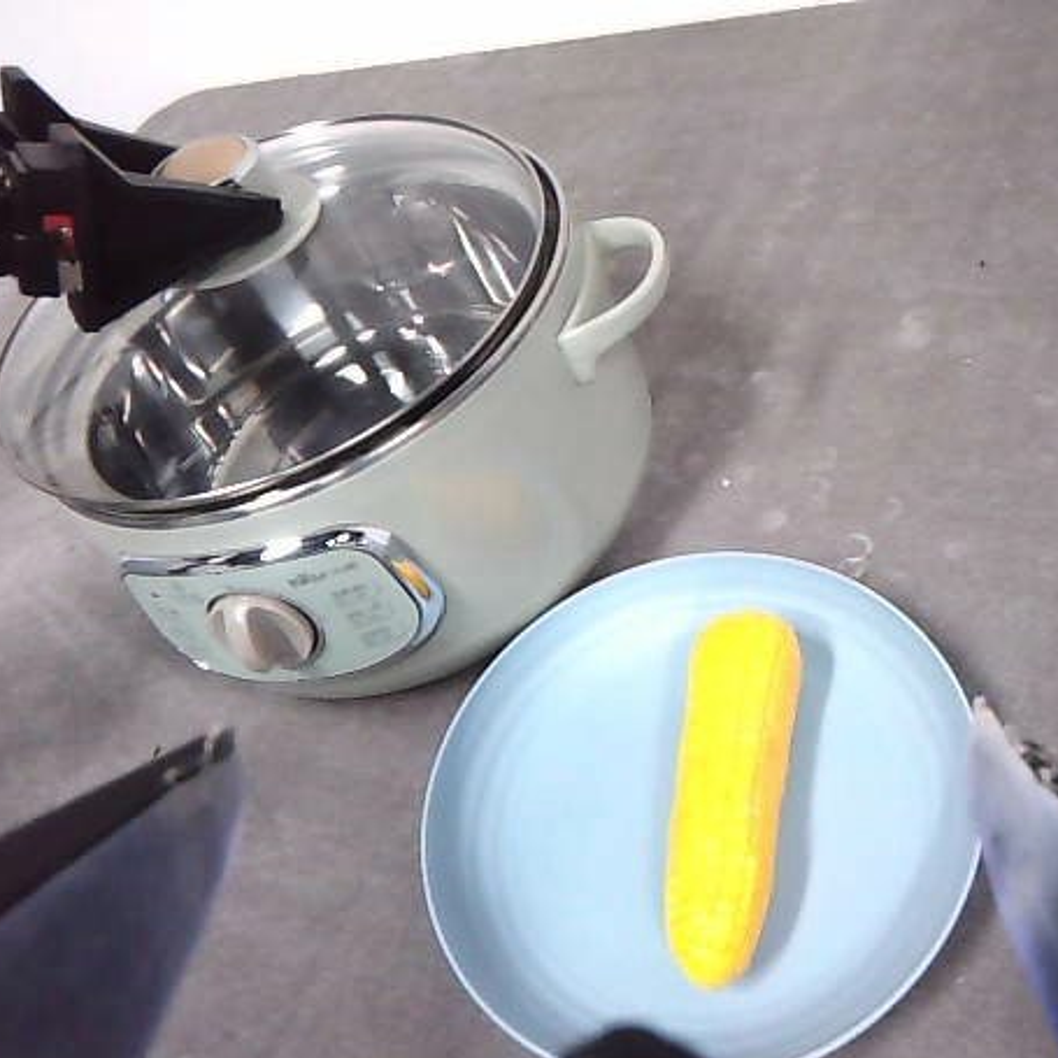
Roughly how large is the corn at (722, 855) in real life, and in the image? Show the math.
Physical size ≈ 12.7 cm
Opposite edges: (706, 987), (752, 613)
Size in pixels = sqrt((752 - 706)^2 + (987 - 613)^2) = 377 px
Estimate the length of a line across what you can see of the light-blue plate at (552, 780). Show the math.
Physical size ≈ 17.8 cm
Opposite edges: (670, 1033), (743, 555)
Size in pixels = sqrt((743 - 670)^2 + (1033 - 555)^2) = 484 px
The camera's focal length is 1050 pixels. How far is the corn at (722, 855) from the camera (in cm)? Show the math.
Depth = focal length * physical size / size in pixels = 1050 * 12.7 / 377 = 35.4 cm
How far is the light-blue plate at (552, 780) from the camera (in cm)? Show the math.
Depth = focal length * physical size / size in pixels = 1050 * 17.8 / 484 = 38.6 cm
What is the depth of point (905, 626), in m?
0.379
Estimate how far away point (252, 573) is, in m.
0.369
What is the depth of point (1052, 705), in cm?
36.9
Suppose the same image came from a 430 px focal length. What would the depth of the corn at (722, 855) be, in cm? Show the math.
Depth = focal length * physical size / size in pixels = 430 * 12.7 / 377 = 14.5 cm
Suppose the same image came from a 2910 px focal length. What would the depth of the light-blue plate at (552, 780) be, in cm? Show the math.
Depth = focal length * physical size / size in pixels = 2910 * 17.8 / 484 = 107.0 cm
